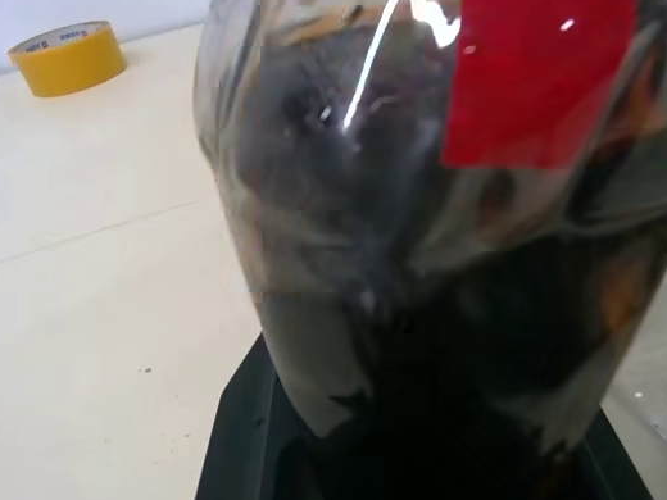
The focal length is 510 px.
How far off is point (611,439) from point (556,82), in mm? Close to 91 mm.
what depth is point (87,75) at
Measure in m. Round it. Close to 0.44 m.
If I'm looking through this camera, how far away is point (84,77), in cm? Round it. 44 cm or so.
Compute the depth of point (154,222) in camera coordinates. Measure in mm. The camera is 258 mm from point (154,222).
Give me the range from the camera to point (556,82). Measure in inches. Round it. About 5 in.
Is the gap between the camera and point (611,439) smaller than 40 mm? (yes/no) no
